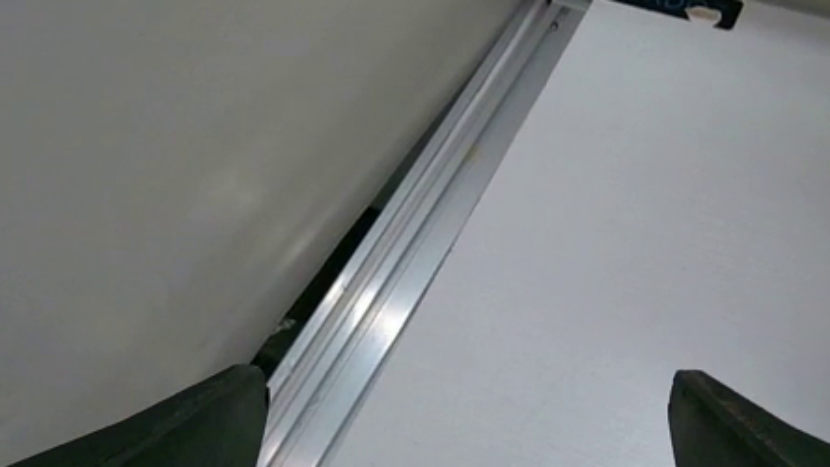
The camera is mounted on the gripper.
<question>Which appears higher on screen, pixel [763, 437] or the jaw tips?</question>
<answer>The jaw tips are higher in the picture.</answer>
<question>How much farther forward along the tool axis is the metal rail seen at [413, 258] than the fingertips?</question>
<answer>Looks like 27.0 centimetres.</answer>
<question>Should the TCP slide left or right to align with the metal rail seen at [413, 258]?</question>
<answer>It's left for the metal rail seen at [413, 258].</answer>
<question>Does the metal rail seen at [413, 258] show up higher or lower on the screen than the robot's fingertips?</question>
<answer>The metal rail seen at [413, 258] is higher in the picture.</answer>
